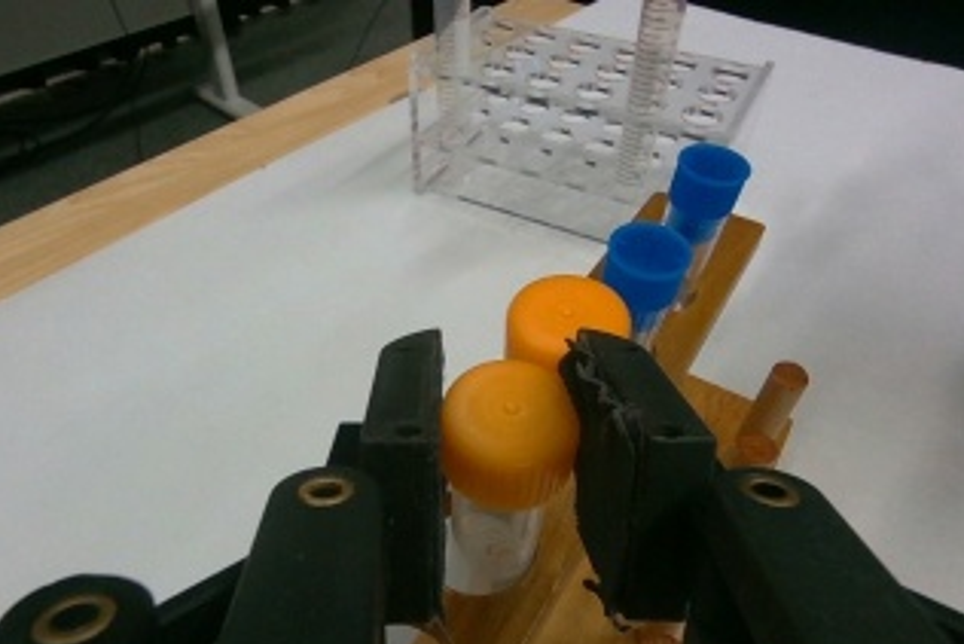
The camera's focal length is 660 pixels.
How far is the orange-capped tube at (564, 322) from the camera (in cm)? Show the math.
Physical size ~ 1.9 cm
Endpoints: (507, 322), (629, 322)
Size in pixels = 629 - 507 = 122 px
Distance from the camera = focal length * physical size / size in pixels = 660 * 1.9 / 122 = 10.3 cm
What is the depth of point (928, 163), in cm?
38.0
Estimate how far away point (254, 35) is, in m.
2.111
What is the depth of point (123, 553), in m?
0.218
